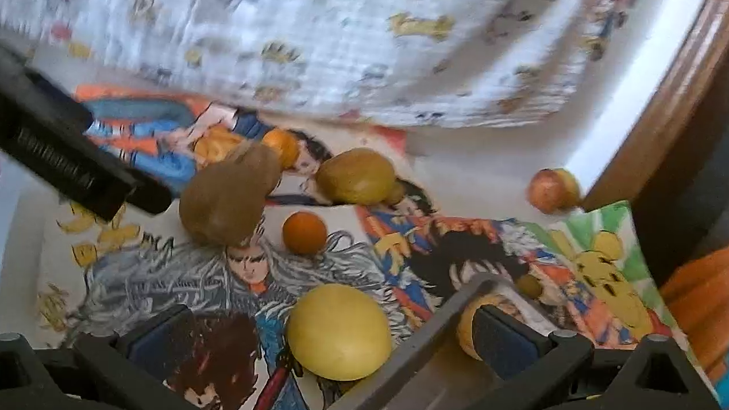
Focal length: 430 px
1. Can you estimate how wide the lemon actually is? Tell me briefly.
Looks like 5.6 cm.
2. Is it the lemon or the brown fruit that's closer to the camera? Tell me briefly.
The lemon, it seems.
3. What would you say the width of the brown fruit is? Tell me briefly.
Roughly 5.4 cm.
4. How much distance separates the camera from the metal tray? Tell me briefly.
24.4 cm or so.
